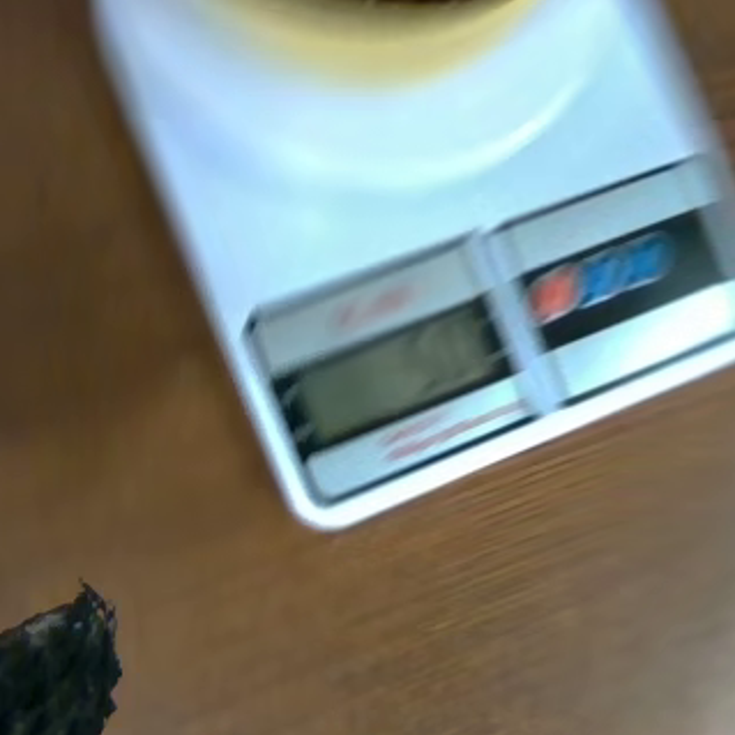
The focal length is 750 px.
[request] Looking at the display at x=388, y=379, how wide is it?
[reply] Just about 0.9 inches.
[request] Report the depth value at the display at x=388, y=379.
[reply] 8.2 inches from the camera.
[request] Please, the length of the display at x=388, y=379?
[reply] around 2.2 inches
